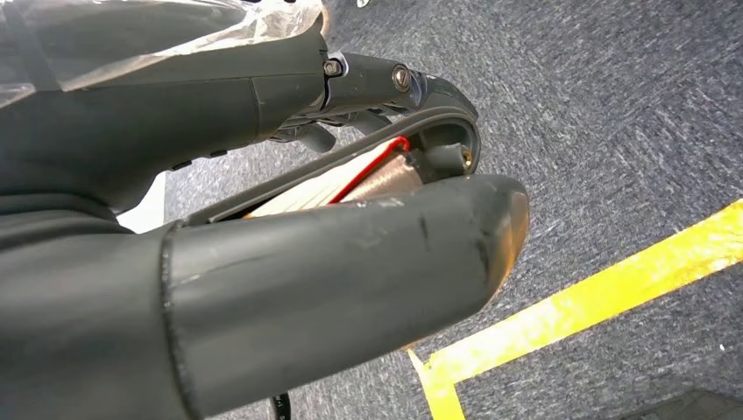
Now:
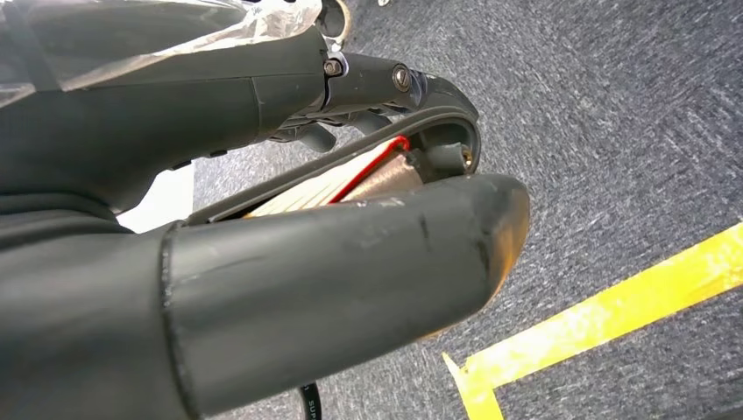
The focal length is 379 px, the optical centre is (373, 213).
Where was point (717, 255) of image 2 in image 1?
[654, 263]
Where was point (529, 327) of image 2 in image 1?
[489, 326]
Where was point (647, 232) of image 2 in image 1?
[596, 240]
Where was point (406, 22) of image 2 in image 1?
[383, 25]
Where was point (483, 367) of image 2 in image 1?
[445, 364]
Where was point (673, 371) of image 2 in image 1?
[613, 367]
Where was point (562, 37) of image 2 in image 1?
[528, 51]
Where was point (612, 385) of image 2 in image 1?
[561, 380]
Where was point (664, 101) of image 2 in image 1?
[616, 119]
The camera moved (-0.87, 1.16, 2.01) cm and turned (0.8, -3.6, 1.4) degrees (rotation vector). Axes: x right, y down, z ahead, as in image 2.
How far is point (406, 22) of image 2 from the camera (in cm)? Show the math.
Match in image 1: (383, 25)
Lens distortion: small
Corrected for the turn = (383, 25) rotated by (-0.8, 3.6, -1.4) degrees = (402, 30)
Shift in y = 30 - 22 = 8 px, too small to triangulate
Estimated depth ~ 93.3 cm
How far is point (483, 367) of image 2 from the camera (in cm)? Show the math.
Match in image 1: (445, 364)
Lens distortion: small
Corrected for the turn = (445, 364) rotated by (-0.8, 3.6, -1.4) degrees = (474, 370)
Shift in x = 474 - 483 = -9 px, too small to triangulate
Estimated depth ~ 58.6 cm
